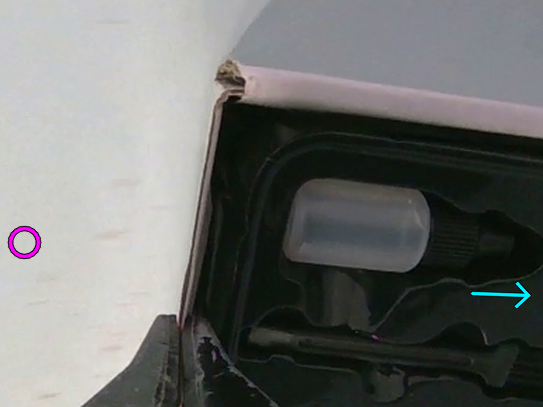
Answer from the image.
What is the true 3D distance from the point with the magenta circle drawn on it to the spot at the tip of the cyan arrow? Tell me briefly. roughly 143 millimetres
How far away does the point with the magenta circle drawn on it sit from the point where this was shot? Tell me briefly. 183 millimetres.
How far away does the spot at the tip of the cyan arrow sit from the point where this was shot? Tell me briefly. About 149 millimetres.
